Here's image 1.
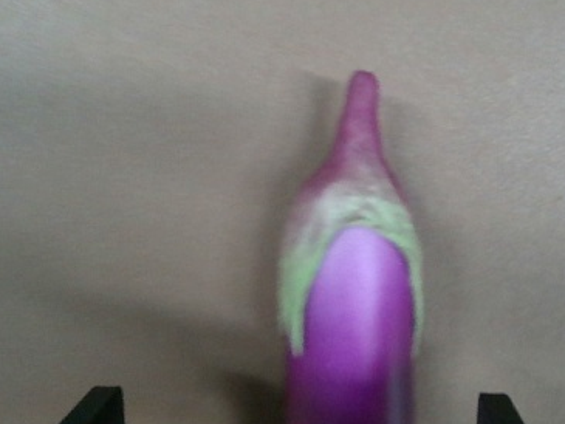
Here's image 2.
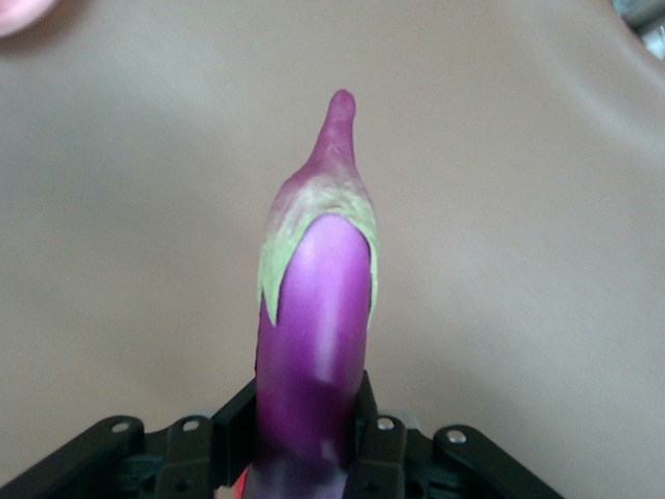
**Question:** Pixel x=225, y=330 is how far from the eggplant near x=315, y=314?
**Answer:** 0.323 m

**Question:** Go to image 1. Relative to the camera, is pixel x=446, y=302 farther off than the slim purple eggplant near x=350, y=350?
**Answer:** yes

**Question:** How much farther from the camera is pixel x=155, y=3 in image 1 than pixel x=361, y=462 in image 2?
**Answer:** 0.079 m

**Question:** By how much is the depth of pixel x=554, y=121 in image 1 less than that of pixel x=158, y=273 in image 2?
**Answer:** 0.232 m

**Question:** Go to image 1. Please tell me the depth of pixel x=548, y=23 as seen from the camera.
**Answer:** 0.167 m

